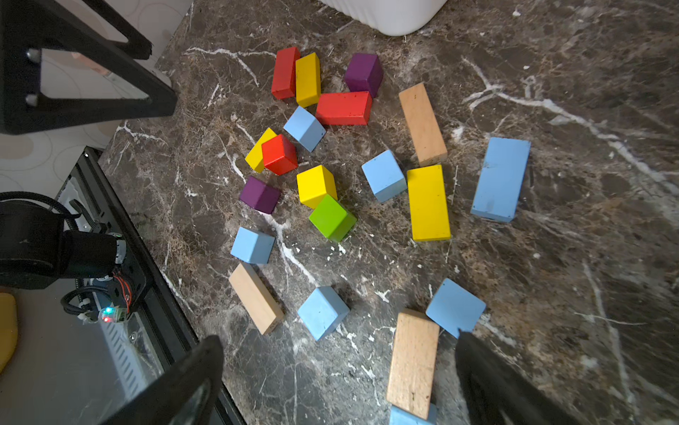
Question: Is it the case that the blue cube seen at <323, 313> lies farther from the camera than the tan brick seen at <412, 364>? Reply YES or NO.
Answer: YES

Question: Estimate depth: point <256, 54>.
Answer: It's roughly 14.4 inches from the lens.

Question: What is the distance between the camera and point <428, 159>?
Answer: It's about 8.5 inches away.

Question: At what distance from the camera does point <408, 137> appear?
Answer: 9.5 inches or so.

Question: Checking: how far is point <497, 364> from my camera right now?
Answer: Point <497, 364> sits about 2.9 inches away.

